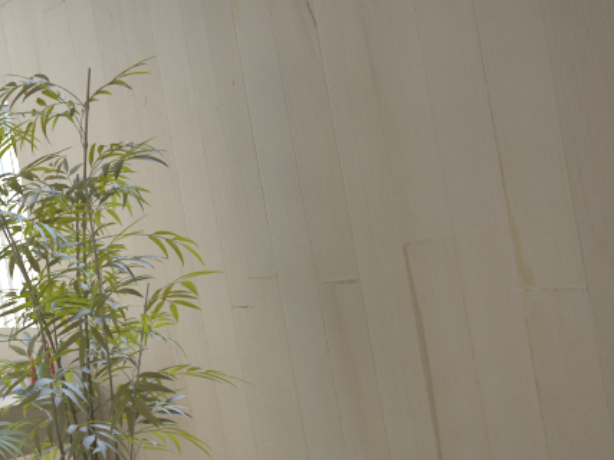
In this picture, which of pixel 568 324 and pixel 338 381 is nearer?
pixel 568 324

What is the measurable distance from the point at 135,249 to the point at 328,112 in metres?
1.19

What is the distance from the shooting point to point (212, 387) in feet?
12.4

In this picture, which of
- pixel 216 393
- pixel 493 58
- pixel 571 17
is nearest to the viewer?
pixel 571 17

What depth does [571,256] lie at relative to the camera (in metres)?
2.52

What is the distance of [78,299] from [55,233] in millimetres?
323

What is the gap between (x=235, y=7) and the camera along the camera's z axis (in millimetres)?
3364

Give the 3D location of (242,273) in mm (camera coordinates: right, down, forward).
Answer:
(-181, 122, 3548)

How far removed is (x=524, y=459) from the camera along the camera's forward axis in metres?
2.73

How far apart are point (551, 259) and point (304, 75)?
891 millimetres

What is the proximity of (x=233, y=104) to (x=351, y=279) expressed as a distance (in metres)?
0.64

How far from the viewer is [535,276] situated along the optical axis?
2.61 metres

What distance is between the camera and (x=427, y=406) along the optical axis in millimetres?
2965

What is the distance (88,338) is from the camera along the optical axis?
330 cm

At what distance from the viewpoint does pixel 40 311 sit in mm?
2984

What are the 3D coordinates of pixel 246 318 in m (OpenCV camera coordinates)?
(-0.17, 0.25, 3.57)

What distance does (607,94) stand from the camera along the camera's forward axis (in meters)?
2.38

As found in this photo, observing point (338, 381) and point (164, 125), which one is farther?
point (164, 125)

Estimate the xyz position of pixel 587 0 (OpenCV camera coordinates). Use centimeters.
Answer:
(52, -43, 238)

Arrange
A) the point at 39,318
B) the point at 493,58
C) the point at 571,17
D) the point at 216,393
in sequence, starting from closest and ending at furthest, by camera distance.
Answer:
the point at 571,17 < the point at 493,58 < the point at 39,318 < the point at 216,393

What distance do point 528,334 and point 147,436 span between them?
6.22 ft

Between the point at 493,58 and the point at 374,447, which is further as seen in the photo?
the point at 374,447

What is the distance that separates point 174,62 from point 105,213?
2.42 feet
